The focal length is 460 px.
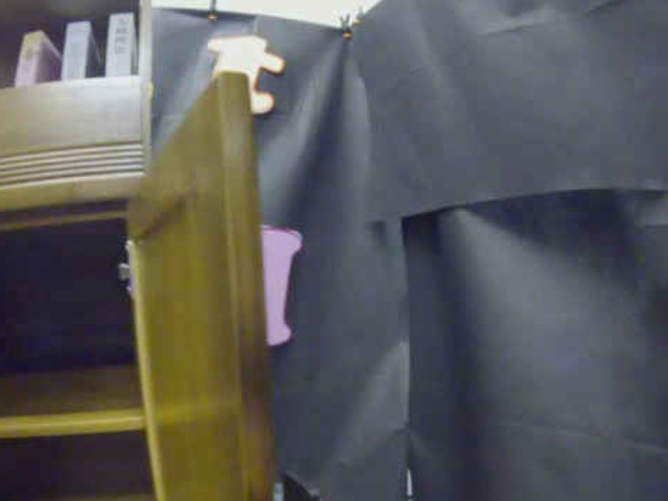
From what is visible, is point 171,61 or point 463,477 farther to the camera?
point 171,61

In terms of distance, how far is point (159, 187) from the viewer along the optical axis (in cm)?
23.0

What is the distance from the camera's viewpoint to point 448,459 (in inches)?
31.29

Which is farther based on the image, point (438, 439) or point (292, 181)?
point (292, 181)

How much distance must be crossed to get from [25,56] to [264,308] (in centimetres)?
80.1

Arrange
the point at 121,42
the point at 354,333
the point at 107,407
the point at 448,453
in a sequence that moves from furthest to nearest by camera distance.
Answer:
the point at 354,333
the point at 448,453
the point at 121,42
the point at 107,407

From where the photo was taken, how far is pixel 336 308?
3.417ft

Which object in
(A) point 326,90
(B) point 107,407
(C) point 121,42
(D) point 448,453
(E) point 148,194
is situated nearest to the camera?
(E) point 148,194

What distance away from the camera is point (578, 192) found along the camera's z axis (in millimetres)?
624

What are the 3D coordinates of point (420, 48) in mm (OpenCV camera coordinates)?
(230, -556, 975)

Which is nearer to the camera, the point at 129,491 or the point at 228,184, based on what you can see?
the point at 228,184

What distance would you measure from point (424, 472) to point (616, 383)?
53.1cm

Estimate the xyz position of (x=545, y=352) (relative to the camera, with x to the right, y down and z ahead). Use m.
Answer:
(0.334, 0.156, 0.630)

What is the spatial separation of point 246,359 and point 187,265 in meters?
0.071

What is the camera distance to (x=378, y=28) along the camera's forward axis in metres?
1.170

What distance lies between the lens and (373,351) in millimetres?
1013

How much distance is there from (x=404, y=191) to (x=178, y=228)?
33.17 inches

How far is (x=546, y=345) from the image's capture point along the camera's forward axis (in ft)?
2.064

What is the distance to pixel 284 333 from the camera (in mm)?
992

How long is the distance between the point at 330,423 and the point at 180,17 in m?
1.404

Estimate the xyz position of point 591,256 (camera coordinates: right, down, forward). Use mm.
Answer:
(387, -14, 599)

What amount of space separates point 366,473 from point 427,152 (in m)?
0.826

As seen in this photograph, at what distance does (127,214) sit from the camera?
38.7cm
